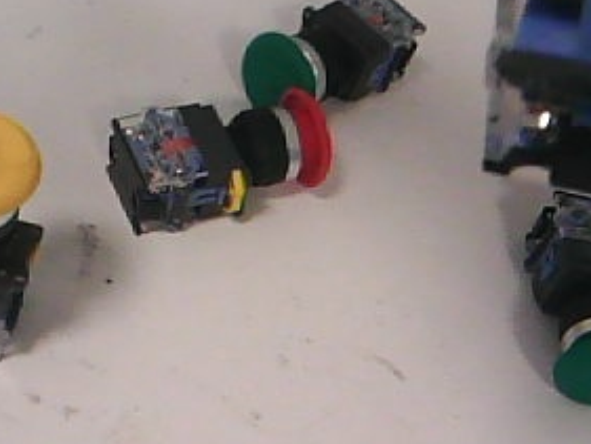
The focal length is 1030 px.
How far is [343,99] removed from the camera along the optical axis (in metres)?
0.449

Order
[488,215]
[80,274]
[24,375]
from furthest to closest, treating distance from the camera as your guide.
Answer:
[488,215]
[80,274]
[24,375]

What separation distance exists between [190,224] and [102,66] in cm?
8.6

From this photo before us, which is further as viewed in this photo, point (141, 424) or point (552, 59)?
point (141, 424)

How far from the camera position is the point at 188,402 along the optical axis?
33.9 centimetres

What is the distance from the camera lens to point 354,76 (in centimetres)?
43.5

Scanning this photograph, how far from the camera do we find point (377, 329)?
0.380 meters

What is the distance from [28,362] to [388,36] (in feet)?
0.681

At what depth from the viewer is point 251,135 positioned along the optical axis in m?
0.386

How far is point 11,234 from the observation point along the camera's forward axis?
12.10 inches

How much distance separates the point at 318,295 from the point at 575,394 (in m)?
0.100

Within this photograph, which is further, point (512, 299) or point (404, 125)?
point (404, 125)

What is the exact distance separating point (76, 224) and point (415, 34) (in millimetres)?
174

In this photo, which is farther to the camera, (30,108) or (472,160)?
(472,160)

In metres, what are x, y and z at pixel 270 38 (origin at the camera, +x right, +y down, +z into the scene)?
(-0.010, -0.073, 0.416)

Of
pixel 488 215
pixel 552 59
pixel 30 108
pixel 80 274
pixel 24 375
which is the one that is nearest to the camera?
pixel 552 59

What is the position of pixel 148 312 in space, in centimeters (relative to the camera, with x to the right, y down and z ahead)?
(-5.1, 3.1, 35.7)

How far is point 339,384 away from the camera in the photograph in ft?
1.182

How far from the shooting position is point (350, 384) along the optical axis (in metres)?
0.361

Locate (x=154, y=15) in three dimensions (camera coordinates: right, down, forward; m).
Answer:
(-0.061, -0.089, 0.455)

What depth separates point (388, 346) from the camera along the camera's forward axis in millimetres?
376

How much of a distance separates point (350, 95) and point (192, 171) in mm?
105

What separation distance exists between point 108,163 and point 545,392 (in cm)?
18.5
